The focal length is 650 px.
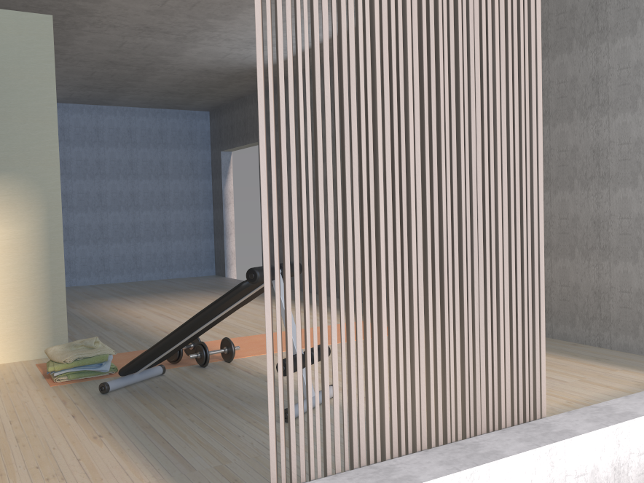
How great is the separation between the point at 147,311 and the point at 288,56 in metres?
5.66

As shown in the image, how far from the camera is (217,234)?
1083 centimetres

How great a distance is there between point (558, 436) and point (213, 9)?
15.1 feet

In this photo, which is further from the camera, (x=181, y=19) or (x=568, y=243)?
(x=181, y=19)

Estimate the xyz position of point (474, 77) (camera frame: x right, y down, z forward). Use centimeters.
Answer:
(50, -54, 213)

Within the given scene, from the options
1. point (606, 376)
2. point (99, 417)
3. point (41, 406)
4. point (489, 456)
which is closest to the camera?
point (489, 456)

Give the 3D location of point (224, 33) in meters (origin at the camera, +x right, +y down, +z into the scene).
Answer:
(-0.94, -2.01, 6.22)

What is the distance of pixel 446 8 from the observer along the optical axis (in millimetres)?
2099

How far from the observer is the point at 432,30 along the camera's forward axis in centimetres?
202

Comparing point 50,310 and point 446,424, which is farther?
point 50,310

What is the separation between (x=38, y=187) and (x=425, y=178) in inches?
142

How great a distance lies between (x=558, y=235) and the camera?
4838 millimetres

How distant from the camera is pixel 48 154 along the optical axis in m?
4.74

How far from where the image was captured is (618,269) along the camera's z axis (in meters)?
4.42

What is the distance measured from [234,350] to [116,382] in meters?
0.88

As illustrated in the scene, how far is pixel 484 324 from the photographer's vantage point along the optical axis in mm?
2162

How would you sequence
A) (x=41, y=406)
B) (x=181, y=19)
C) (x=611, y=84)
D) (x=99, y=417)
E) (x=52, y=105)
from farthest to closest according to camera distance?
(x=181, y=19) → (x=52, y=105) → (x=611, y=84) → (x=41, y=406) → (x=99, y=417)

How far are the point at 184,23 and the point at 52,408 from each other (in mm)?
3754

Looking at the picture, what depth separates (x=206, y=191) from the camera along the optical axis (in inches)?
428

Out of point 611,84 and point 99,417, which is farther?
point 611,84

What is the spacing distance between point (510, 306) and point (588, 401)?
142cm

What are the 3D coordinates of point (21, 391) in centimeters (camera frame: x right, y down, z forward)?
(-179, 89, 385)

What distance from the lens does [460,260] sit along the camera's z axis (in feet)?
7.01
